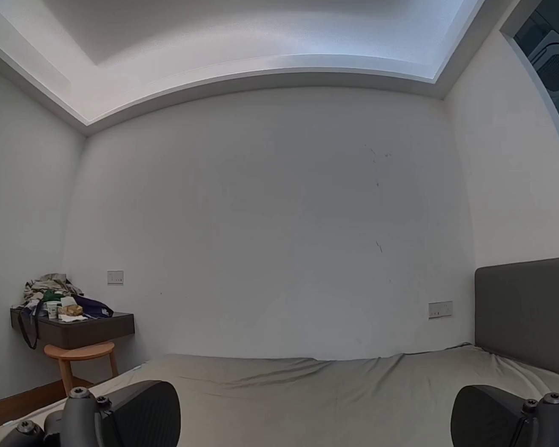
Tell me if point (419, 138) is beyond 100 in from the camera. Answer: No.
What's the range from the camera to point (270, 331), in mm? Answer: 1268 mm.
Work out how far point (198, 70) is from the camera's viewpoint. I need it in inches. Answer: I'd estimate 67.4 in.
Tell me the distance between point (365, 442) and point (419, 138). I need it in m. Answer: roughly 1.738 m
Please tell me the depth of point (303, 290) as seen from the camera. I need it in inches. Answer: 51.2 in.
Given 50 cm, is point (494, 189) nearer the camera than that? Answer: No.
